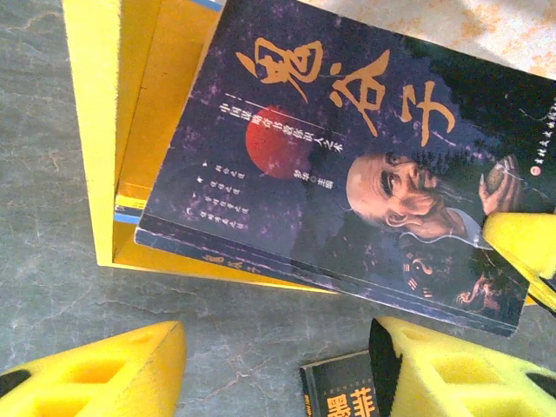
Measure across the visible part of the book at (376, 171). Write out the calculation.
True span: about 18.0 cm
Edge pixels: (183, 111), (502, 211)
Span in pixels = sqrt((502 - 183)^2 + (211 - 111)^2) = 334 px
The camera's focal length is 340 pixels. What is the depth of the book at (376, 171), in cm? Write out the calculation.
Distance = focal length * true span / span in pixels = 340 * 18.0 / 334 = 18.3 cm
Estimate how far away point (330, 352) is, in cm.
37.3
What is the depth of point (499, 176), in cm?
18.9
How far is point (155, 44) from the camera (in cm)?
19.2
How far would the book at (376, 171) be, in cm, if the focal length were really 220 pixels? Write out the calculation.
Distance = focal length * true span / span in pixels = 220 * 18.0 / 334 = 11.9 cm
